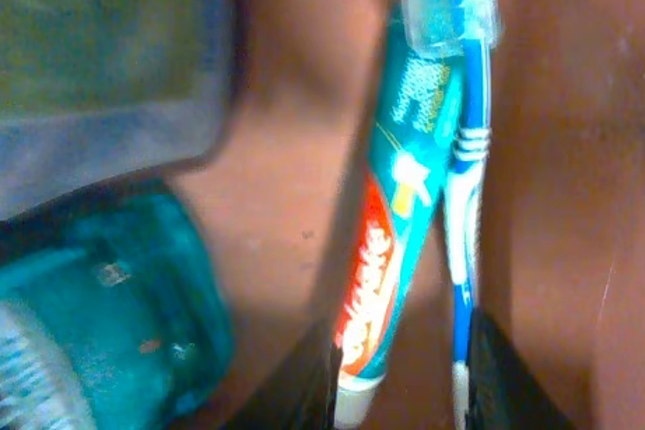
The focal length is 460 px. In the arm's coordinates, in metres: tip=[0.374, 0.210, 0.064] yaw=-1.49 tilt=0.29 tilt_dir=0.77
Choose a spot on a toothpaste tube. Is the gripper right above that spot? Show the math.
Toothpaste tube: pixel (421, 84)
Going straight down, the gripper lands at: (411, 255)
Gap right in the picture ≈ 0.001 m
Gap up in the picture ≈ 0.053 m
Picture right, in the arm's axes = (cos(yaw), sin(yaw)) = (cos(-1.49), sin(-1.49)) = (0.081, -0.997)
Picture up, in the arm's axes = (-sin(yaw), cos(yaw)) = (0.997, 0.081)
Move = gap right · picture right + gap up · picture up = 0.001 · (0.081, -0.997) + 0.053 · (0.997, 0.081) = (0.053, 0.003) m
New position = tip + move = (0.374, 0.210) + (0.053, 0.003) = (0.427, 0.213) m
Distance to move = √(0.053² + 0.003²) = 0.053 m
Lined up (within 0.02 m)? 0.053 ≥ 0.02, so no
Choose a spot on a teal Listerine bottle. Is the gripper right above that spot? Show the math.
Teal Listerine bottle: pixel (86, 345)
Going straight down, the gripper lands at: (411, 255)
Gap right in the picture ≈ -0.082 m
Gap up in the picture ≈ -0.015 m
Picture right, in the arm's axes = (cos(yaw), sin(yaw)) = (cos(-1.49), sin(-1.49)) = (0.081, -0.997)
Picture up, in the arm's axes = (-sin(yaw), cos(yaw)) = (0.997, 0.081)
Move = gap right · picture right + gap up · picture up = -0.082 · (0.081, -0.997) + (-0.015) · (0.997, 0.081) = (-0.022, 0.081) m
New position = tip + move = (0.374, 0.210) + (-0.022, 0.081) = (0.352, 0.291) m
Distance to move = √((-0.022)² + 0.081²) = 0.084 m
Lined up (within 0.02 m)? 0.084 ≥ 0.02, so no
